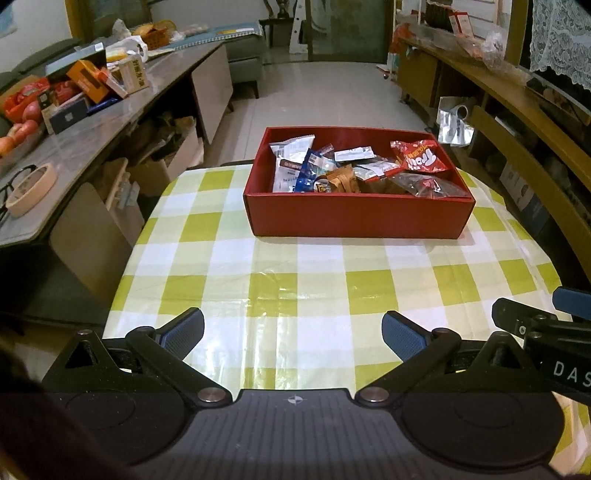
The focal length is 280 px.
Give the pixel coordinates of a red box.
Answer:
[354,218]

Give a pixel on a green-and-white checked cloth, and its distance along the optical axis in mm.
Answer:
(296, 280), 316 mm

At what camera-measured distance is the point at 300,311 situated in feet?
0.96

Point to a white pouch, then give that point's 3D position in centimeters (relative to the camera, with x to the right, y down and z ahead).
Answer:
[290, 158], at (-0.7, -12.7, 37.2)

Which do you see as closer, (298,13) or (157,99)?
(157,99)

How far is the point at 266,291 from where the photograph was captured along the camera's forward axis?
0.31 m

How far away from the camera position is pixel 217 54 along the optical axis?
0.89 m

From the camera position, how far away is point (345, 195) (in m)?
0.30

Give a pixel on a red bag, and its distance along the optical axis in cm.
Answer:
(419, 156), 36.5 cm

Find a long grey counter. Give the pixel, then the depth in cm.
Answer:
[92,140], 34.2 cm

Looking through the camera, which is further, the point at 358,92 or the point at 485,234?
the point at 358,92

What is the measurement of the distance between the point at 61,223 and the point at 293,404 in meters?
0.34

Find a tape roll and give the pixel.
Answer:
(31, 187)

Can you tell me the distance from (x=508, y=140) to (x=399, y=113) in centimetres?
84.8

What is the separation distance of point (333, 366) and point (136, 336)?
0.690 feet

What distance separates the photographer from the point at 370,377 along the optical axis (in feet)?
0.79

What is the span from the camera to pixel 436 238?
341 millimetres

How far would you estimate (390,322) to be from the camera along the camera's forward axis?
0.403ft

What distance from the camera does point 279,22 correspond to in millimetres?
2355

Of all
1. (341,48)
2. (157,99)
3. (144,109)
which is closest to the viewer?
(144,109)

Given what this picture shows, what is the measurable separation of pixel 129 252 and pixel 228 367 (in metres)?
0.27

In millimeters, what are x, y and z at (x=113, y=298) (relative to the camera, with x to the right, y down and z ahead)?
(-267, 72, 339)

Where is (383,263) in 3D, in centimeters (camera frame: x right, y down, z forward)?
(10.8, 1.7, 32.3)
